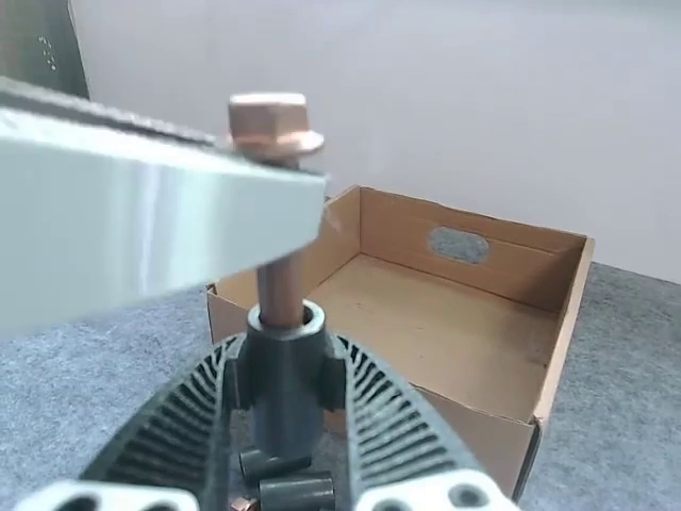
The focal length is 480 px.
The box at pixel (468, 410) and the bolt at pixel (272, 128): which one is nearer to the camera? The bolt.
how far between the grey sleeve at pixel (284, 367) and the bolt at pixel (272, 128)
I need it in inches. 2.1 inches.
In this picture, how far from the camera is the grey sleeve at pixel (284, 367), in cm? 11.2 centimeters.
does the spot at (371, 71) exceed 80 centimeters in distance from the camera No.
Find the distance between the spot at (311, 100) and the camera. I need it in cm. 53.8 centimeters.
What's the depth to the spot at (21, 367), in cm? 31.7 centimeters.
